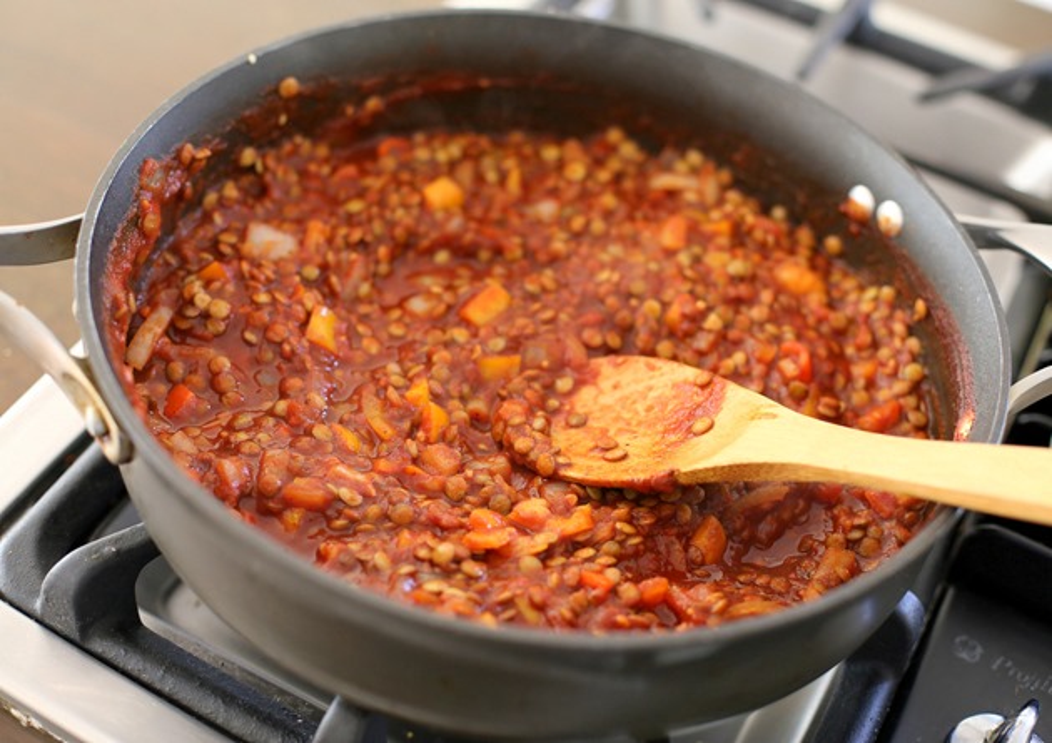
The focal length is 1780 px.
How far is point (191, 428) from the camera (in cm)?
55.6
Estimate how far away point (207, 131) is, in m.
0.592
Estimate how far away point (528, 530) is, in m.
0.541
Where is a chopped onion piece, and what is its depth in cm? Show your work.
Pixel: (147, 338)
Endpoints: (131, 366), (167, 308)
Size in the image = √((167 − 131)² + (366 − 308)²) = 68 px
Physical size ≈ 2.2 cm
Depth = focal length × physical size ÷ size in the image = 1780 × 2.2 ÷ 68 = 57.6 cm
